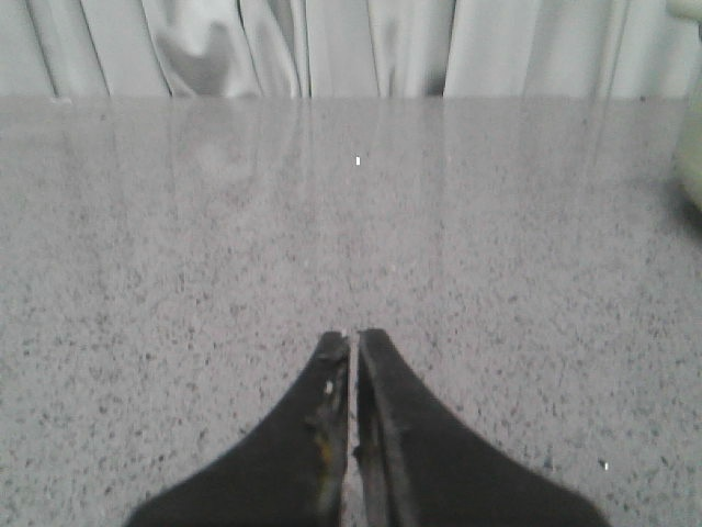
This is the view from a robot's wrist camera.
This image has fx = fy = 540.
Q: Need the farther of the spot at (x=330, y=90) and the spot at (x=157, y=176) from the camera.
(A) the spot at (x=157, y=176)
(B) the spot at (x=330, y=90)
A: B
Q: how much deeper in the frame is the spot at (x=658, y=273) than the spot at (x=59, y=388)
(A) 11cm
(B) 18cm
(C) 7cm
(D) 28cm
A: C
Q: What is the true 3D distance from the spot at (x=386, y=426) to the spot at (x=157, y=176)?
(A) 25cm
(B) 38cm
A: B
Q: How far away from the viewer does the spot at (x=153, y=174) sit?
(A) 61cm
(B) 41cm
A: B
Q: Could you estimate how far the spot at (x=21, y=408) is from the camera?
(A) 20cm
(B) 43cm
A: A
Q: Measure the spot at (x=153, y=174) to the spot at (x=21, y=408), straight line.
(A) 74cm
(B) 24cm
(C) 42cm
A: B
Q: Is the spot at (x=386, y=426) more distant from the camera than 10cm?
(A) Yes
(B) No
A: B
